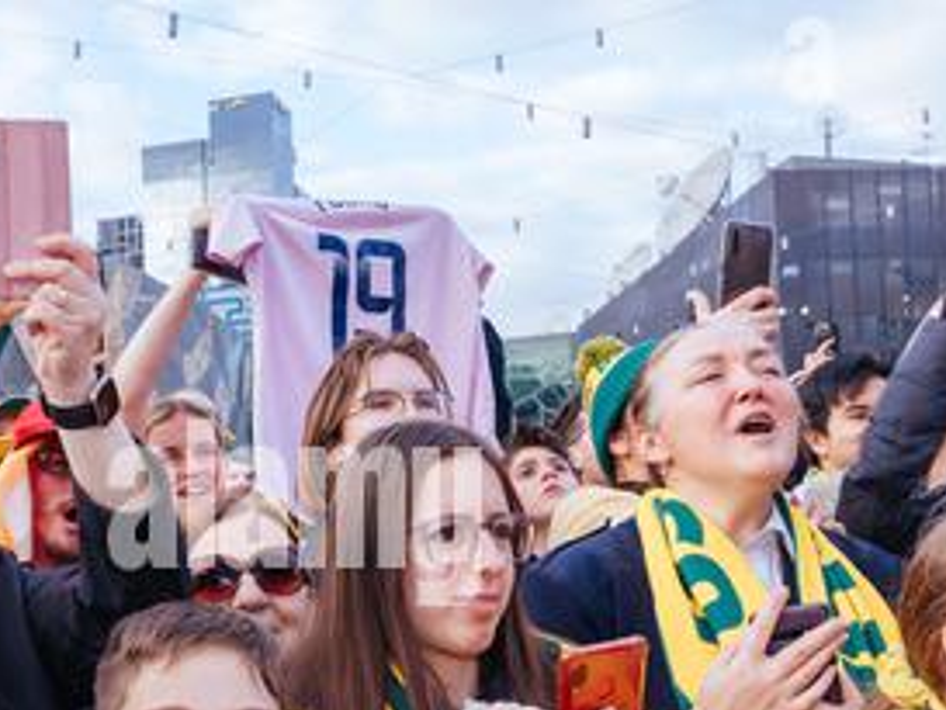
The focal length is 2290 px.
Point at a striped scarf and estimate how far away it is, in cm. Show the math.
Position in the image: (736, 593)
Edge pixels: (646, 562), (899, 635)
Apparent size = sqrt((899 - 646)^2 + (635 - 562)^2) = 263 px
Actual size ≈ 33.6 cm
Distance = focal length * actual size / apparent size = 2290 * 33.6 / 263 = 292.6 cm
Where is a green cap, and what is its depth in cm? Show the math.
Position in the image: (615, 400)
Edge pixels: (597, 458), (639, 344)
Apparent size = sqrt((639 - 597)^2 + (458 - 344)^2) = 121 px
Actual size ≈ 17.1 cm
Distance = focal length * actual size / apparent size = 2290 * 17.1 / 121 = 323.6 cm
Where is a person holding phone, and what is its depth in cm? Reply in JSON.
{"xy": [434, 687], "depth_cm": 259.9}
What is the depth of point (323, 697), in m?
2.560
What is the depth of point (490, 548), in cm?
266.3
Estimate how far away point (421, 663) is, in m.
2.603
